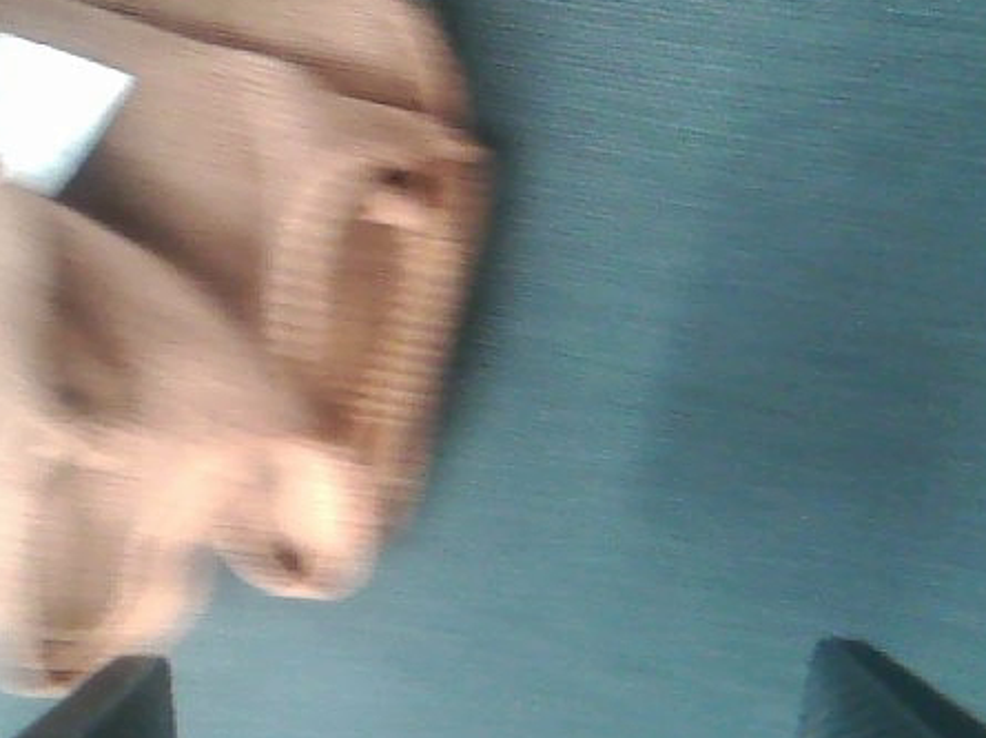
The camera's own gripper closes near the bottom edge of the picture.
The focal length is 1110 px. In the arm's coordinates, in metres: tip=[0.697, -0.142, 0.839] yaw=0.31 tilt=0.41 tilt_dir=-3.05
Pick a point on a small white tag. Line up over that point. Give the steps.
Small white tag: at (38, 103)
Going straight down, the gripper lands at: (665, 488)
Error right in the image ≈ -0.128 m
Error up in the image ≈ 0.065 m
Image right, in the arm's axes = (cos(yaw), sin(yaw)) = (cos(0.31), sin(0.31)) = (0.952, 0.305)
Image up, in the arm's axes = (-sin(yaw), cos(yaw)) = (-0.305, 0.952)
Move = error right × image right + error up × image up = -0.128 × (0.952, 0.305) + 0.065 × (-0.305, 0.952) = (-0.142, 0.023) m
Target = tip + move = (0.697, -0.142) + (-0.142, 0.023) = (0.555, -0.119) m
Length of the move = √((-0.142)² + 0.023²) = 0.144 m
Lined up to begin with (within 0.02 m)? 0.144 ≥ 0.02, so no
